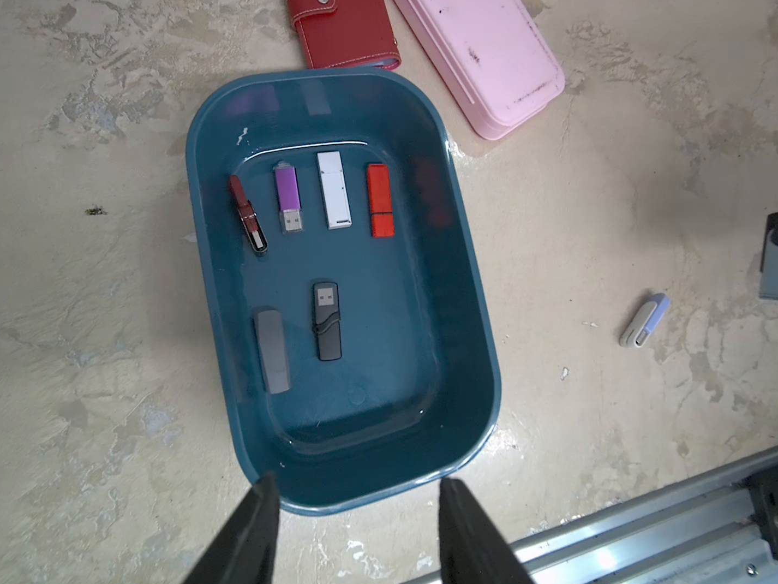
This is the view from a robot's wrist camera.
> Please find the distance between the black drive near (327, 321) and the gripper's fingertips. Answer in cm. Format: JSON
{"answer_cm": 17.7}
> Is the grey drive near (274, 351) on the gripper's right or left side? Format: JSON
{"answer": "left"}
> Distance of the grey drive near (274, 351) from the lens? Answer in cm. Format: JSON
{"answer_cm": 25.8}
